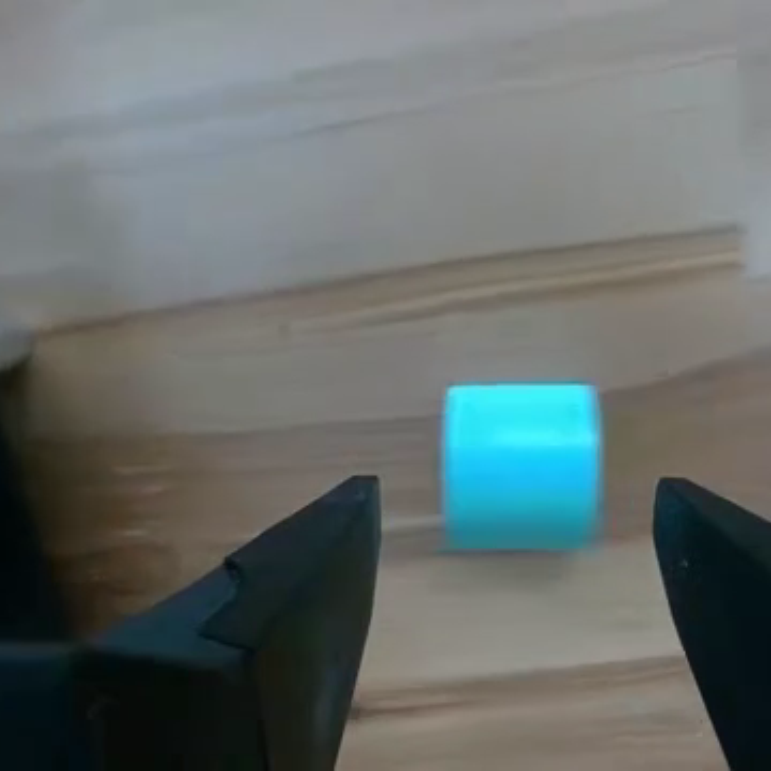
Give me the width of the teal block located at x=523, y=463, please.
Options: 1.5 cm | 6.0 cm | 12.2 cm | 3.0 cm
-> 3.0 cm
